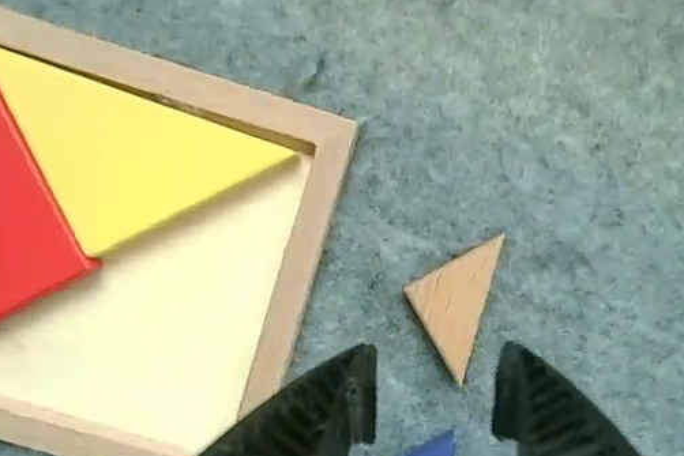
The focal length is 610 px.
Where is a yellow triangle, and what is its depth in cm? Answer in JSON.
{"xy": [117, 146], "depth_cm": 17.7}
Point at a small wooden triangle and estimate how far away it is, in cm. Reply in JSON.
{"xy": [457, 304], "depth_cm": 18.0}
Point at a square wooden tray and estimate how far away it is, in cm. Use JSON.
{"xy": [323, 187], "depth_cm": 17.8}
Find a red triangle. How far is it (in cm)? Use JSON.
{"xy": [7, 228], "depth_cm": 17.6}
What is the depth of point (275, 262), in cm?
18.4
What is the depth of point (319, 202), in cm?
17.9
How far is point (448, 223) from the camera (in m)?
0.187
